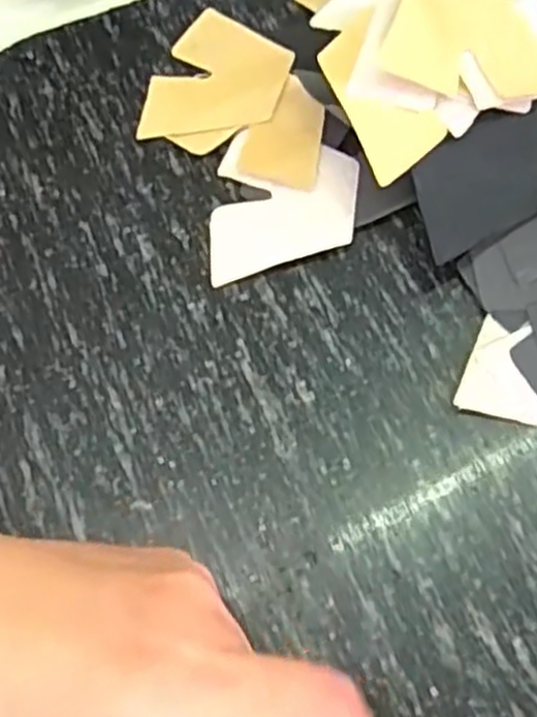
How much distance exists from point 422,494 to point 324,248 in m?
0.100

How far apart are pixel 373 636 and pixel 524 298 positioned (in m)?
0.131

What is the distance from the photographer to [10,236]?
1.041ft

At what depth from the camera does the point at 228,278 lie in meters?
0.303

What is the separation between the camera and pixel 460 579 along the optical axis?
0.841ft

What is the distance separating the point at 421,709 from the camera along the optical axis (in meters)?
0.243

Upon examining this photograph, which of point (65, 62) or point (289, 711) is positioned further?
point (65, 62)

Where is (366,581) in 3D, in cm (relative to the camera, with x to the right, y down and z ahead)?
(3.2, 7.0, 25.8)

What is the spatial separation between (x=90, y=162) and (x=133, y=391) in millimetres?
109

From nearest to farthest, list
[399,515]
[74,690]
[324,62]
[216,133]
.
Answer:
[74,690] → [399,515] → [324,62] → [216,133]

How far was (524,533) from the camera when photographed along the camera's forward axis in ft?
0.854

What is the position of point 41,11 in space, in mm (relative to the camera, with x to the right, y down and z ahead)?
(-125, -190, 411)

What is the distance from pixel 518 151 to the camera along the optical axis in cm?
29.4

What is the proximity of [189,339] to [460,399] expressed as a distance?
0.102m

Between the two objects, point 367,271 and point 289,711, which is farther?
point 367,271

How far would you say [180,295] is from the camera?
0.302m

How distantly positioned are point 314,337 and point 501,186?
0.306 feet

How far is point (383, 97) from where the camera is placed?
0.291m

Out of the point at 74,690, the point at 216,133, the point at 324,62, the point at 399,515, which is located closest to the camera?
the point at 74,690

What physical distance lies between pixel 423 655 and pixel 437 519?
0.135 feet

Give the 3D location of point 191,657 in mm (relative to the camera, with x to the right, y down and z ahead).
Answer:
(-17, 67, 188)

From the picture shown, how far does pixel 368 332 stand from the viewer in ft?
0.959
